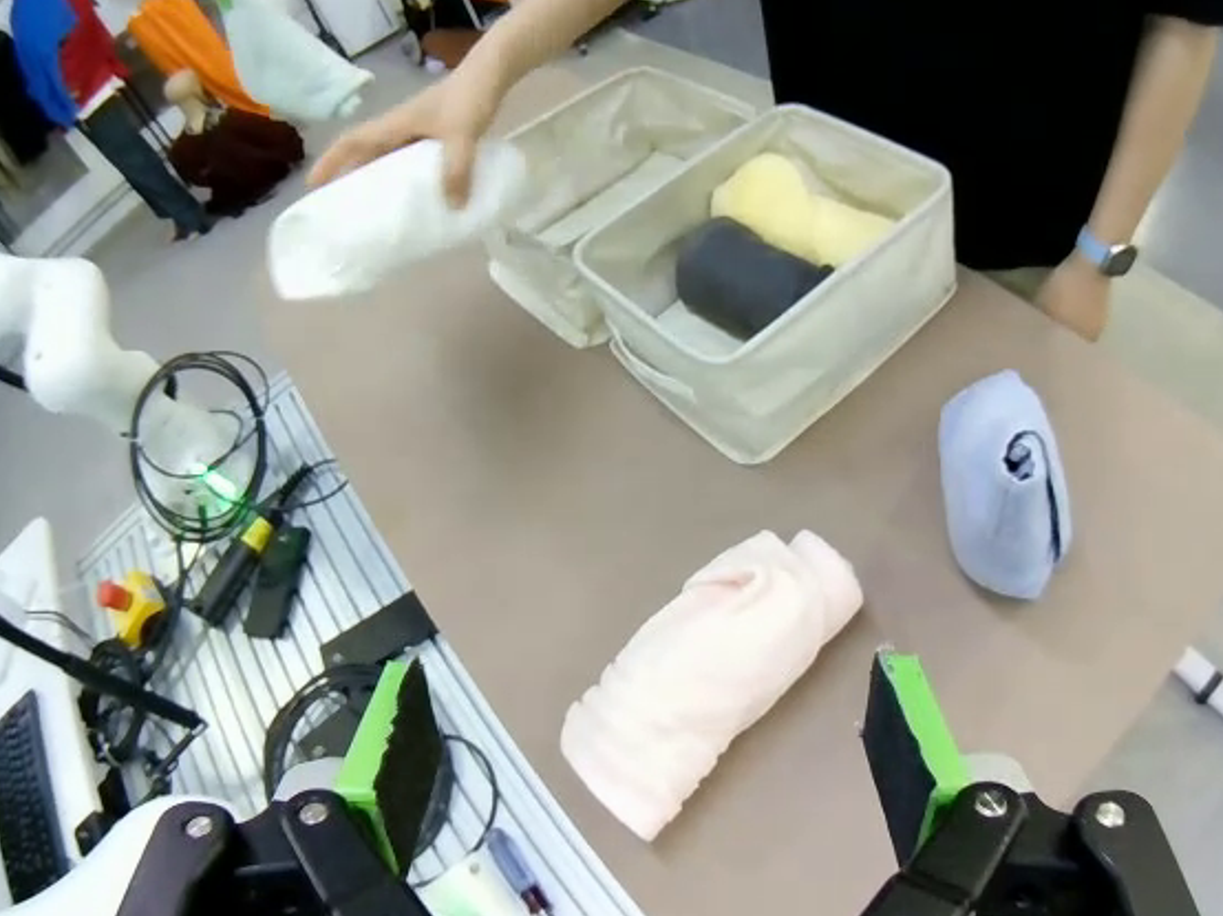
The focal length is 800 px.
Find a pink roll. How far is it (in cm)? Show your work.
Position in the image: (716, 663)
Endpoints: (594, 794), (822, 538)
Span in the image = sqrt((822 - 594)^2 + (794 - 538)^2) = 343 px
Real span ≈ 23.7 cm
Depth = focal length * real span / span in the image = 800 * 23.7 / 343 = 55.3 cm
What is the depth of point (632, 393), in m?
0.76
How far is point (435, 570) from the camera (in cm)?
70.2
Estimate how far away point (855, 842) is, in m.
0.49
